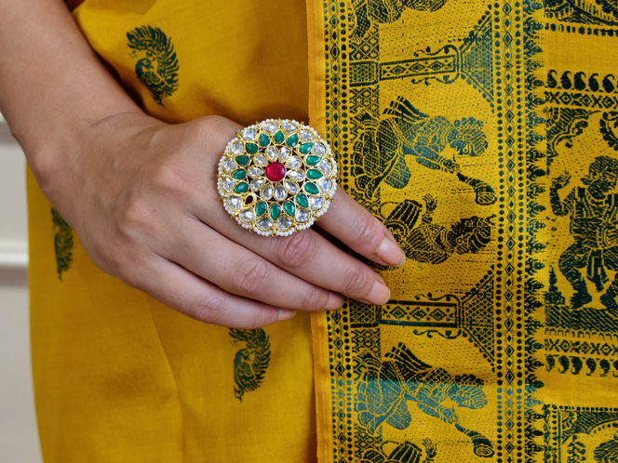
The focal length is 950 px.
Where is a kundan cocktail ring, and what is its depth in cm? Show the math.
Pixel: (277, 177)
Edges: (222, 203), (330, 150)
Apparent size = √((330 − 222)² + (203 − 150)²) = 120 px
Physical size ≈ 4.9 cm
Depth = focal length × physical size / apparent size = 950 × 4.9 / 120 = 38.8 cm
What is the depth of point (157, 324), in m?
0.460
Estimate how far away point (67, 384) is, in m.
0.485
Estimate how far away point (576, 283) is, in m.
0.390
